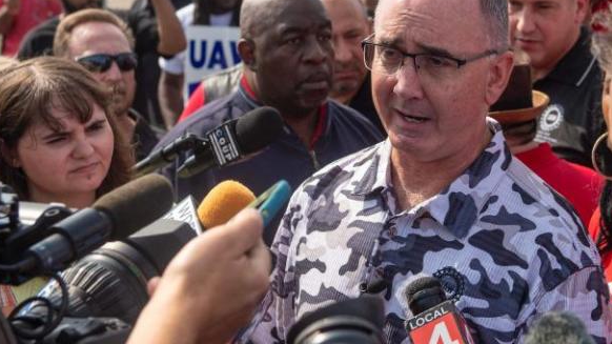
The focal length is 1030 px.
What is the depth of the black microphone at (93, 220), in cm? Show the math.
Edge pixels: (33, 262), (171, 184)
Actual span across the line of sight ≈ 24.2 cm
Span in pixels = √((171 - 33)² + (262 - 184)²) = 159 px
Distance from the camera = focal length × actual span / span in pixels = 1030 × 24.2 / 159 = 156.8 cm
